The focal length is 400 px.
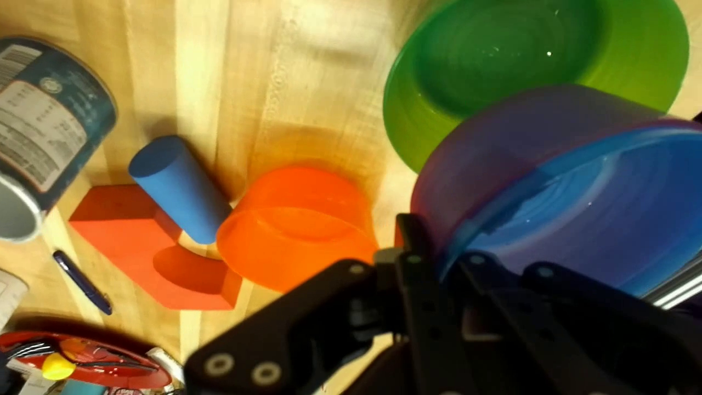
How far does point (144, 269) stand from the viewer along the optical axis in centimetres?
35.0

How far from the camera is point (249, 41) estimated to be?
0.22m

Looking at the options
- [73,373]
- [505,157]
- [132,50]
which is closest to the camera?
[505,157]

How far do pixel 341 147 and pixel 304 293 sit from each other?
17.4cm

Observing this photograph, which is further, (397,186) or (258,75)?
(397,186)

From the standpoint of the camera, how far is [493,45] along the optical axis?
0.21 metres

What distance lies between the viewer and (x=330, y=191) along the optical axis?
0.27 m

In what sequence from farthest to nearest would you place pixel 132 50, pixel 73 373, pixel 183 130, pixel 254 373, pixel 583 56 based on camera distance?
pixel 73 373 → pixel 183 130 → pixel 132 50 → pixel 583 56 → pixel 254 373

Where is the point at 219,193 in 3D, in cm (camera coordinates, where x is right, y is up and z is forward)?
(-10.1, 0.3, 30.5)

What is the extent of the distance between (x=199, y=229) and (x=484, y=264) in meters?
0.23

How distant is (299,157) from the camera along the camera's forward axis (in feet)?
0.92

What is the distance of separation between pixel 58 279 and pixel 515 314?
54.4 centimetres

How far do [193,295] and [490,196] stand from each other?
34.1 cm

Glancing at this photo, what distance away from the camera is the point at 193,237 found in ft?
0.99

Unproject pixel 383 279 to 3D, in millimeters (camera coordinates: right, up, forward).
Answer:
(10, -25, 124)

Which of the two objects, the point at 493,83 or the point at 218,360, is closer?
the point at 218,360

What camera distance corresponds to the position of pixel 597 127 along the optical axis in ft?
0.36

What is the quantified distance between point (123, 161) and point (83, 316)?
38.1 centimetres

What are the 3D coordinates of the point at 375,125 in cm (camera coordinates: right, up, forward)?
(1.5, 4.6, 25.3)

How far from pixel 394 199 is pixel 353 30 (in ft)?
0.44

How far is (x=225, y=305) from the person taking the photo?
1.300 feet

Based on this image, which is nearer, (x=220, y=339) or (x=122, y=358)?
(x=220, y=339)

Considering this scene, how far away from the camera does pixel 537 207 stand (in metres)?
0.20
